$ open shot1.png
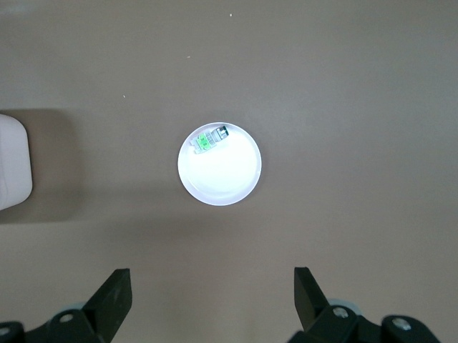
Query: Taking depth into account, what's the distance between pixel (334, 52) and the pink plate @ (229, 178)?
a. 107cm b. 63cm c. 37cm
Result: c.
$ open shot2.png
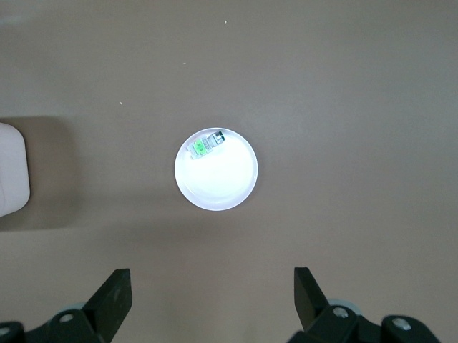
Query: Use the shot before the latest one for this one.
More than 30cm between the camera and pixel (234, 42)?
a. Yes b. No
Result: a.
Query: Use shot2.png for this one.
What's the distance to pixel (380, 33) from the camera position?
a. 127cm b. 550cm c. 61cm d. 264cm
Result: c.
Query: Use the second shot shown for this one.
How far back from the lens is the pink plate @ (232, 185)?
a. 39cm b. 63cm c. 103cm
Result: b.
